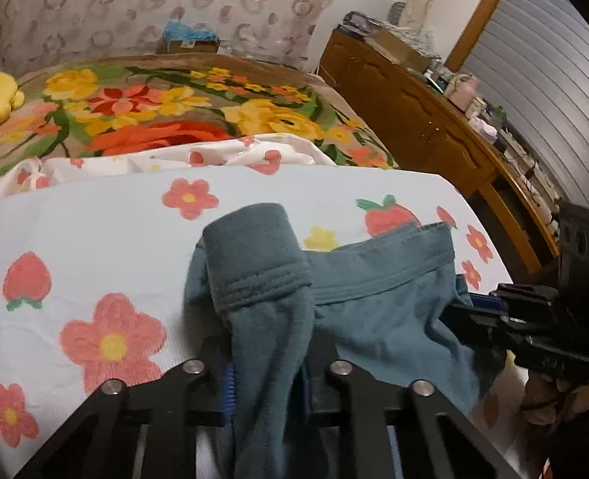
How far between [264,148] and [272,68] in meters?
0.792

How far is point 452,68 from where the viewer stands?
131.5cm

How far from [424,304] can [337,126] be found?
2.892ft

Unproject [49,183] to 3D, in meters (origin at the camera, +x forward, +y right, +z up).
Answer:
(0.259, -0.337, 0.085)

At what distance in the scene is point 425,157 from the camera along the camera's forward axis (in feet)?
4.215

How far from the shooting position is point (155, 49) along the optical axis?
1.203m

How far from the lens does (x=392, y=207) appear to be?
237 millimetres

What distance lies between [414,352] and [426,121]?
143.9 cm

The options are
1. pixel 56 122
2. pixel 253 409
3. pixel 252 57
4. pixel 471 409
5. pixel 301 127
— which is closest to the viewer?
pixel 253 409

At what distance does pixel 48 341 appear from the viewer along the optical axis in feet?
0.265

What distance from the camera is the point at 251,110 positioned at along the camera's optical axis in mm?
770

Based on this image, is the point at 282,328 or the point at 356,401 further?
the point at 282,328

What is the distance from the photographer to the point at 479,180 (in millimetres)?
1049

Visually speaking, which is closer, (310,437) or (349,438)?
(349,438)

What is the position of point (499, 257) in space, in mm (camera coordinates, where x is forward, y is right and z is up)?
(298, 285, -21)

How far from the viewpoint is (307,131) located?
0.799 metres

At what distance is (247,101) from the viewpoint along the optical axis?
0.795 metres

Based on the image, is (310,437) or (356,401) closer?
(356,401)

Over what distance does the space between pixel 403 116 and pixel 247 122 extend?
104.6cm

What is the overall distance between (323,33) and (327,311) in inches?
83.11

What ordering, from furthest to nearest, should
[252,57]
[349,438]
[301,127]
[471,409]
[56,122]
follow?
[252,57] > [301,127] > [56,122] > [471,409] > [349,438]

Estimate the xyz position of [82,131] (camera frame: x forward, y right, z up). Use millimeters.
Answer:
(475, -504, 273)

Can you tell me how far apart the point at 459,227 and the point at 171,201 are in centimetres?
29.9
